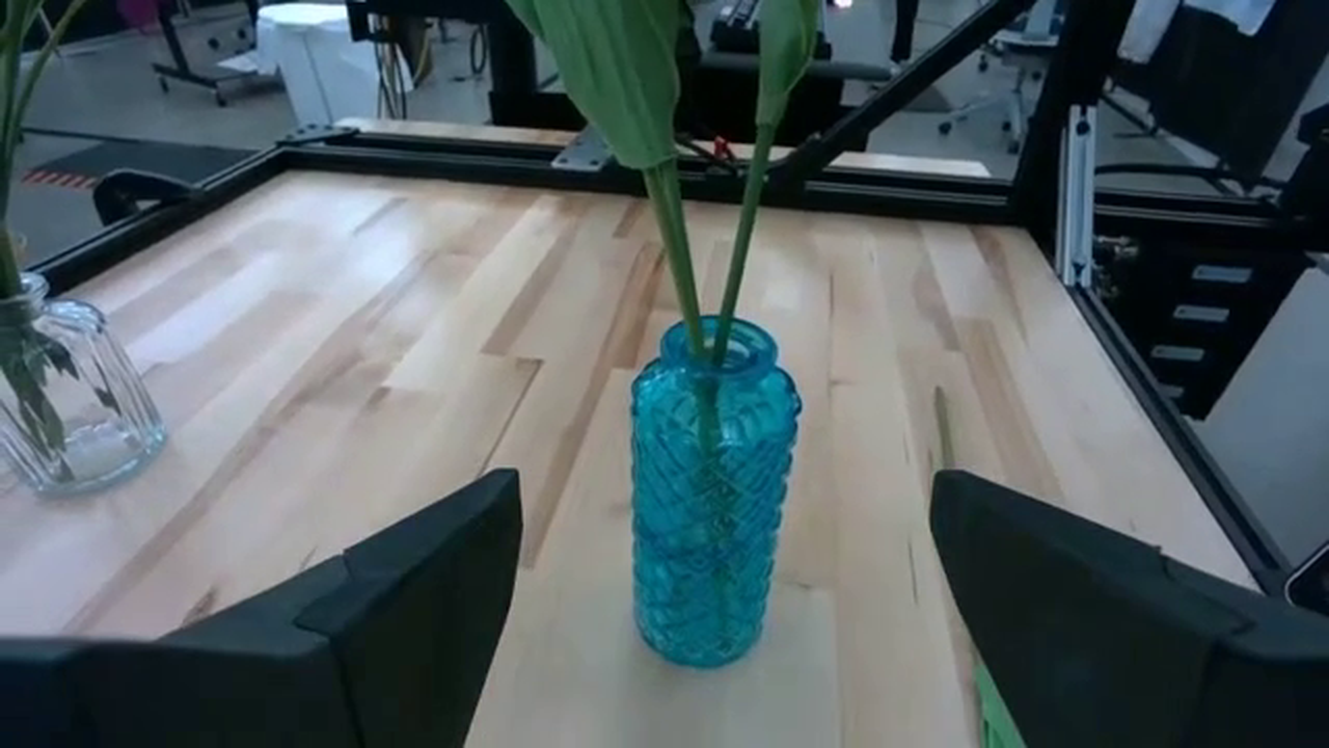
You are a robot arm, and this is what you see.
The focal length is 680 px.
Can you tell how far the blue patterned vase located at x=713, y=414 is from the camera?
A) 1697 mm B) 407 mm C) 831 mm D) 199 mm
D
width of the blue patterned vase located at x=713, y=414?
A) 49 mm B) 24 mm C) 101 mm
A
